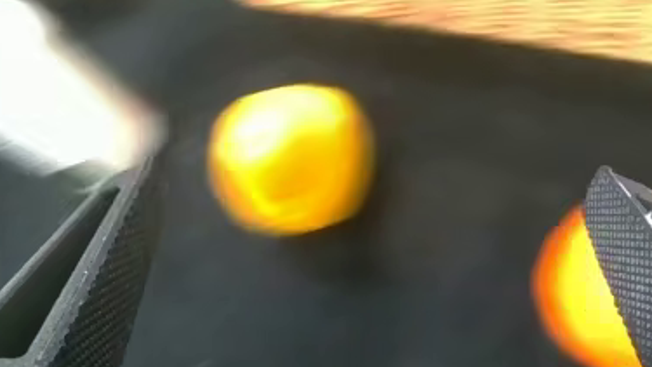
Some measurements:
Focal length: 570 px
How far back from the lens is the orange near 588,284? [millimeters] Around 200 millimeters.
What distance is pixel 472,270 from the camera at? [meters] Around 0.267 meters.
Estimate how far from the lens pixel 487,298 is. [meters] Around 0.261 meters.
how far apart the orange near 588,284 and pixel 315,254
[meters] Around 0.135 meters.
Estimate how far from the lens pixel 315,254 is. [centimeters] Around 29.1 centimeters.
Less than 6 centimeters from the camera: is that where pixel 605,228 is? No.
